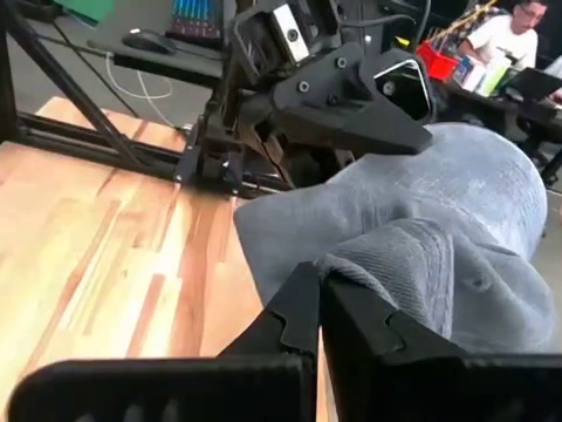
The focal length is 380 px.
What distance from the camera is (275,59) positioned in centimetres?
19.4

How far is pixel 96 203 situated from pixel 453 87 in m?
2.062

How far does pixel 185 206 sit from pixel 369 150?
563 millimetres

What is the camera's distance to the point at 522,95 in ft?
7.548

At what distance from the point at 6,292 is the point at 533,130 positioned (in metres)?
4.058

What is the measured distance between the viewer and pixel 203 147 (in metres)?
0.687

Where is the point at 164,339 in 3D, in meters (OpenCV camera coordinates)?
(-0.151, 0.166, 0.493)

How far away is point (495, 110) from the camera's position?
8.333 feet

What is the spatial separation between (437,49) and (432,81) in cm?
17.5

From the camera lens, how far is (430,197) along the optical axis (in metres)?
0.134

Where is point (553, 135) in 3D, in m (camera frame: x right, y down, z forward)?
(2.382, -0.661, 3.261)

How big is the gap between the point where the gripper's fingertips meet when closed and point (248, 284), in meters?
0.503

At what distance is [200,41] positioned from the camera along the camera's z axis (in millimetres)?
1093

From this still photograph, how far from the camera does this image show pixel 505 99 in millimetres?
2239

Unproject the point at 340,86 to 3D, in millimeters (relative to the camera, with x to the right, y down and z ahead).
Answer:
(30, -62, 190)

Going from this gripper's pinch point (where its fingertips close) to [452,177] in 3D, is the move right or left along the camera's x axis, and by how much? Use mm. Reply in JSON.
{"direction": "right", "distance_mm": 53}

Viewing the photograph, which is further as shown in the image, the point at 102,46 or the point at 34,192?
the point at 102,46

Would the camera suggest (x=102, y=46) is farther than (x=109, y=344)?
Yes

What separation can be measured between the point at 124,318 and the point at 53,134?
0.415 metres

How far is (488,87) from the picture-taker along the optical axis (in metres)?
2.168

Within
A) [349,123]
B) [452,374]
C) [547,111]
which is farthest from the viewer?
[547,111]

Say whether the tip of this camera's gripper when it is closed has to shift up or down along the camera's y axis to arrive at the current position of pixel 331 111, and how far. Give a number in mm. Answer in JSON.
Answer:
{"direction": "up", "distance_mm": 65}

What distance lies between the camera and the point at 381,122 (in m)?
0.163

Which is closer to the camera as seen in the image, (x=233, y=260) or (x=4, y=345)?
(x=4, y=345)

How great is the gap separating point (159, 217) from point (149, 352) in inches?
9.58

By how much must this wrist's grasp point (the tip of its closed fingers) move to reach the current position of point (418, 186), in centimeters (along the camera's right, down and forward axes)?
(3.8, -2.8, 3.0)

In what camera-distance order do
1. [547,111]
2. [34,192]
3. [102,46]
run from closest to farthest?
1. [34,192]
2. [102,46]
3. [547,111]
